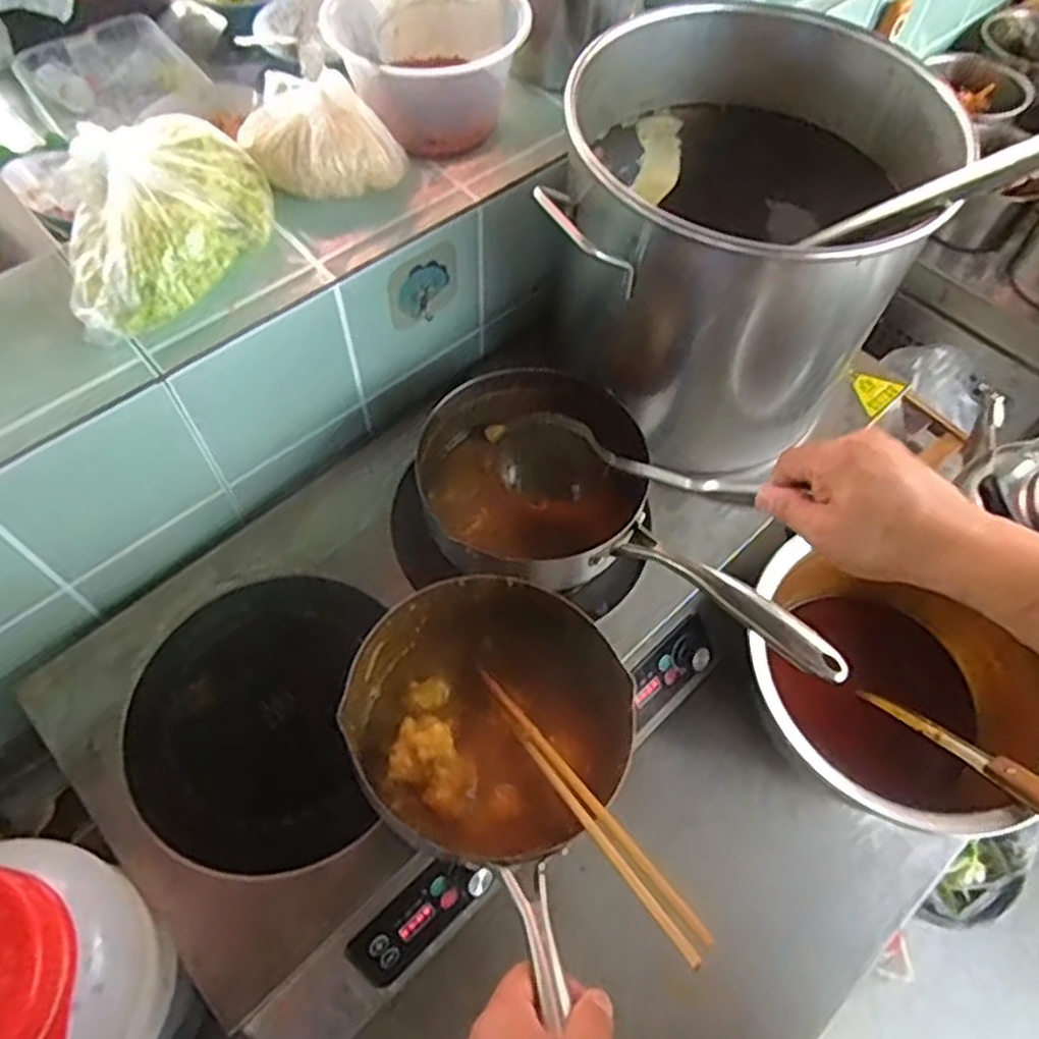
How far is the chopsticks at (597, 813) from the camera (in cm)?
50.6
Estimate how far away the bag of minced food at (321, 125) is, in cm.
62.2
